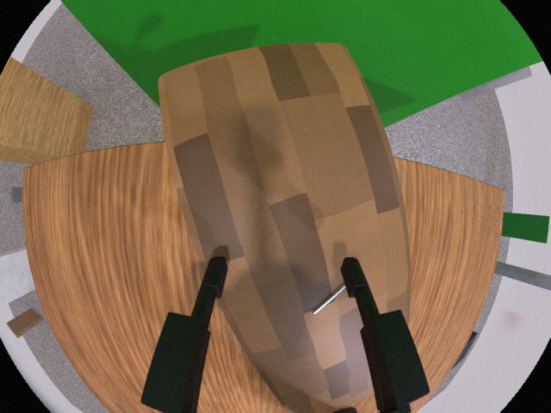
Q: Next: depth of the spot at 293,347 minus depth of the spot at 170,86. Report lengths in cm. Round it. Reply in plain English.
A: by 3 centimetres
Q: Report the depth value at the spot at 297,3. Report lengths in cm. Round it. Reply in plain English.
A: 23 centimetres.
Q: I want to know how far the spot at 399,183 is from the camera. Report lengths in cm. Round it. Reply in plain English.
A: The camera is 19 centimetres from the spot at 399,183.
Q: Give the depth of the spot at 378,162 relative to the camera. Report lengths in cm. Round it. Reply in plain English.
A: Looks like 18 centimetres.
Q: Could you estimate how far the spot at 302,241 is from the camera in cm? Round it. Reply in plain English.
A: That's 17 centimetres.
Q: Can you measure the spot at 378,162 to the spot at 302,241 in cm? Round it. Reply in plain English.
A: ~12 centimetres
